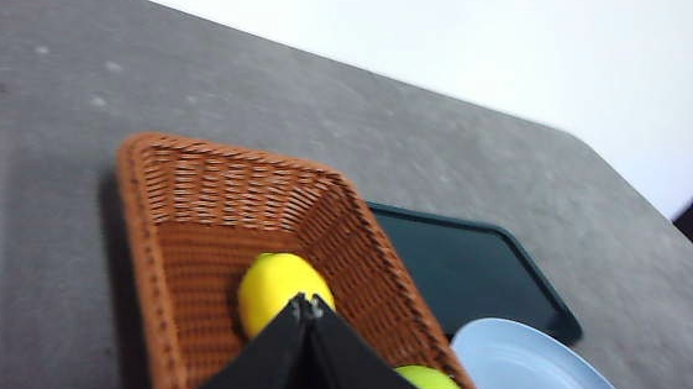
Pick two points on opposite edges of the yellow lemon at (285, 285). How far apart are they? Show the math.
True span: about 5.2 cm
Edges: (239, 302), (318, 273)
Span in the image = sqrt((318 - 239)^2 + (302 - 273)^2) = 84 px
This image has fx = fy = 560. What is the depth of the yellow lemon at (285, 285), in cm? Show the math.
Distance from the camera = focal length * true span / span in the image = 560 * 5.2 / 84 = 34.7 cm
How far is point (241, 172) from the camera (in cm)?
42.9
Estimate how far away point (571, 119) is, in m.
1.104
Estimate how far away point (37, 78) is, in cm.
48.8
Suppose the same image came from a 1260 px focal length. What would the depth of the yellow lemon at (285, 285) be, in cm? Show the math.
Distance from the camera = focal length * true span / span in the image = 1260 * 5.2 / 84 = 78.0 cm
